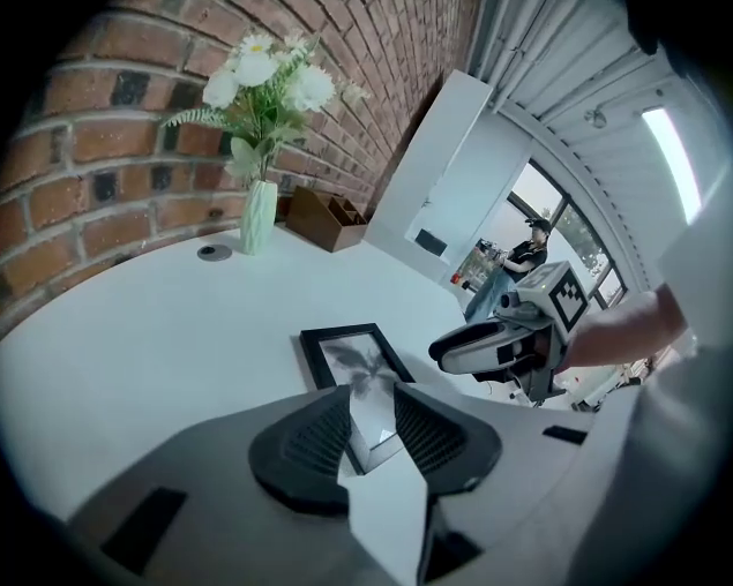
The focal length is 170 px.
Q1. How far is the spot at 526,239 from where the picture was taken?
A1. 197.0 centimeters

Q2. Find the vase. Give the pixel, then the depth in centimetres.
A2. 257,217, 23.4 centimeters

